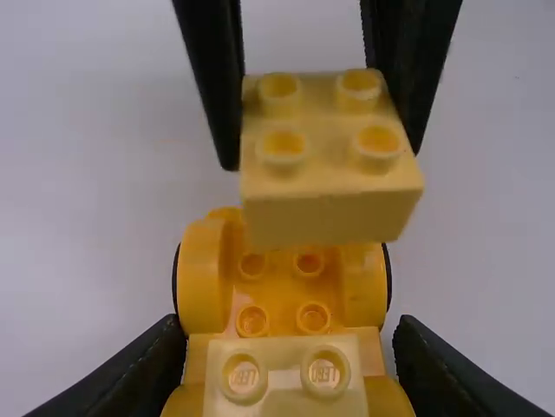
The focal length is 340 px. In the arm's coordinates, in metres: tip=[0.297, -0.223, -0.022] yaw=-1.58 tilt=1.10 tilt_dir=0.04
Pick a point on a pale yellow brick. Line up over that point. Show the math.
Pale yellow brick: at (286, 373)
Where the gripper would land: (286, 334)
Gap right in the image ≈ 0.002 m
Gap up in the image ≈ -0.014 m
Image right, in the arm's axes = (cos(yaw), sin(yaw)) = (cos(-1.58), sin(-1.58)) = (-0.009, -1.000)
Image up, in the arm's axes = (-sin(yaw), cos(yaw)) = (1.000, -0.009)
Move = gap right · image right + gap up · image up = 0.002 · (-0.009, -1.000) + (-0.014) · (1.000, -0.009) = (-0.014, -0.002) m
Target = tip + move = (0.297, -0.223) + (-0.014, -0.002) = (0.283, -0.225) m
Length of the move = √((-0.014)² + (-0.002)²) = 0.014 m
Lined up before the move (within 0.02 m)? 0.014 < 0.02, so yes
